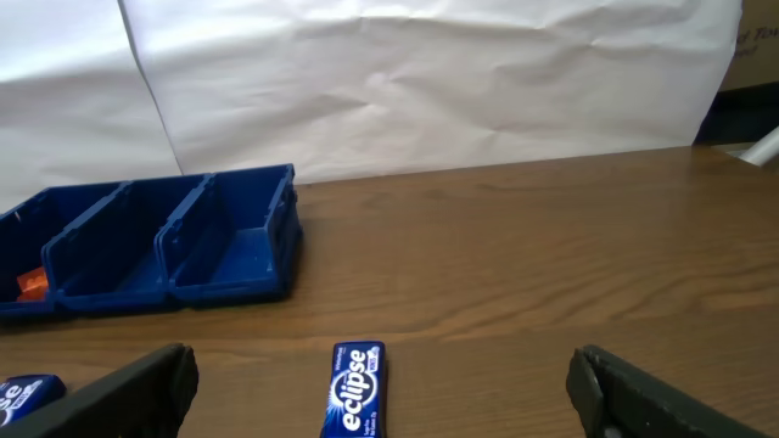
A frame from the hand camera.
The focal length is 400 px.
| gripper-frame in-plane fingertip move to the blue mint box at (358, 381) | 2.2 cm to the left and 14.7 cm down. |
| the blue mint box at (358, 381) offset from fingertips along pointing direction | 11.1 cm. |
